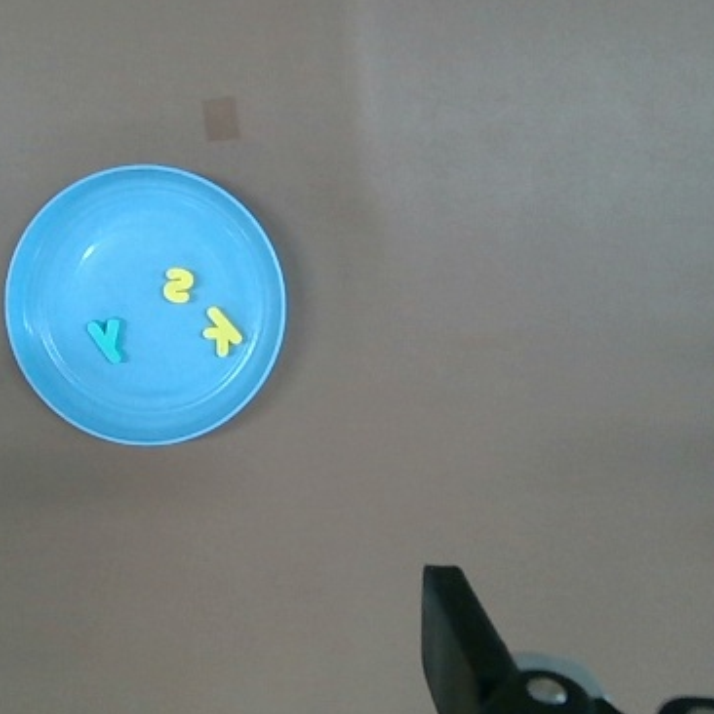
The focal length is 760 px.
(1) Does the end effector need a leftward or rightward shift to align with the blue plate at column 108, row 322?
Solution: Left.
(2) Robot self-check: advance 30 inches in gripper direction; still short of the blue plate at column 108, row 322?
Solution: No.
